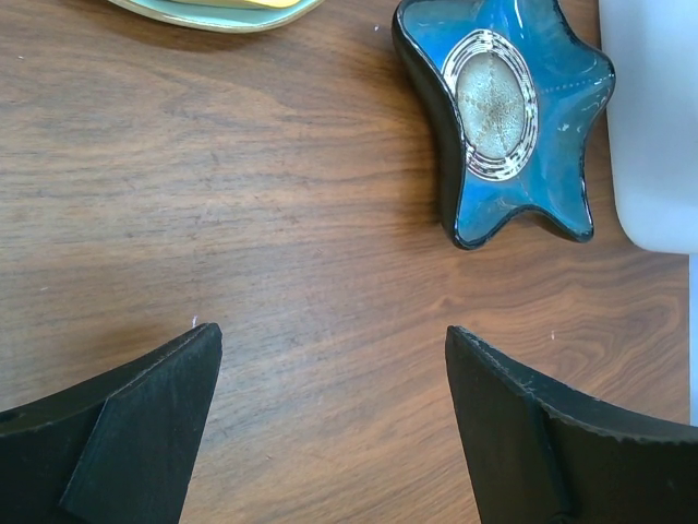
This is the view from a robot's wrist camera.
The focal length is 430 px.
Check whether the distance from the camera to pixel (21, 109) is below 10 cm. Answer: nope
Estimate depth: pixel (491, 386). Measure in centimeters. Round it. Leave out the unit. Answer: 10
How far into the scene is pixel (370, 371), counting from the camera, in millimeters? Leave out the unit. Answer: 266
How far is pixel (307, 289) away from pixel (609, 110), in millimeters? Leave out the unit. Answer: 336
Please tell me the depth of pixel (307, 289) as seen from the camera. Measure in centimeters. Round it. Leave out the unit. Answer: 24
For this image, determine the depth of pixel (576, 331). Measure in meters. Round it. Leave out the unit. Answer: 0.38
